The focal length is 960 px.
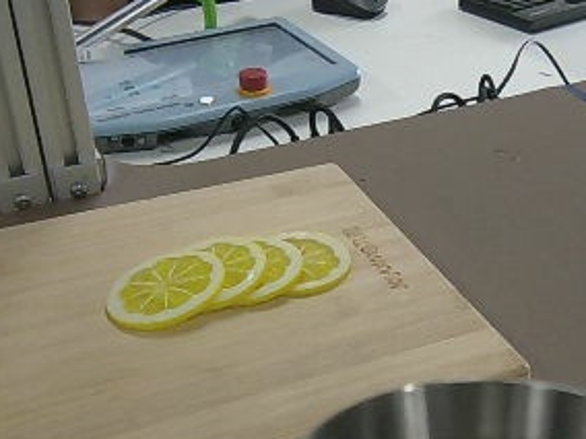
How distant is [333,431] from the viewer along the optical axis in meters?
0.147

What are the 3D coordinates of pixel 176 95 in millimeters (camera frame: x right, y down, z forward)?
(-114, -122, 980)

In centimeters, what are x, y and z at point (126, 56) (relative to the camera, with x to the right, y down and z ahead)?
(-17.9, -17.7, 108.7)

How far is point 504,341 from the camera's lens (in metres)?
0.436

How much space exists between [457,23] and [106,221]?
0.781 m

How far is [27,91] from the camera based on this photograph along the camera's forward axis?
0.577 metres

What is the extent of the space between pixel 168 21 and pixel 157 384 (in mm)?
873

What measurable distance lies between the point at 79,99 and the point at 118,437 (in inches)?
10.00

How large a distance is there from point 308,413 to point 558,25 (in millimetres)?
930

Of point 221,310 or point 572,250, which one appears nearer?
point 221,310

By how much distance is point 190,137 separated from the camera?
0.943m

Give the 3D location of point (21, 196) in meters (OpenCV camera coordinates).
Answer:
(-0.161, -0.013, 0.598)

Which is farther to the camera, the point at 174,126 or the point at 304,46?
the point at 304,46

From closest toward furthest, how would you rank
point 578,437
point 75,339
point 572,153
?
point 578,437, point 75,339, point 572,153

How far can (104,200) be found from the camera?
60.3 cm

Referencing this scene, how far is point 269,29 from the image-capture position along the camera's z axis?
114.7 centimetres

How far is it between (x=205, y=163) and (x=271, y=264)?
0.591ft

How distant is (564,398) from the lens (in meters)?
0.152

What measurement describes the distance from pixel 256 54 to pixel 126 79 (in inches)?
5.65

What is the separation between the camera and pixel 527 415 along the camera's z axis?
6.12 inches

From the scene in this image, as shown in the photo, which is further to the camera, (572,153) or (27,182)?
(572,153)

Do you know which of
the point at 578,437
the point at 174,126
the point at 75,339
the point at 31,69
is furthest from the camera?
the point at 174,126

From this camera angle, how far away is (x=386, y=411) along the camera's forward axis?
154 mm
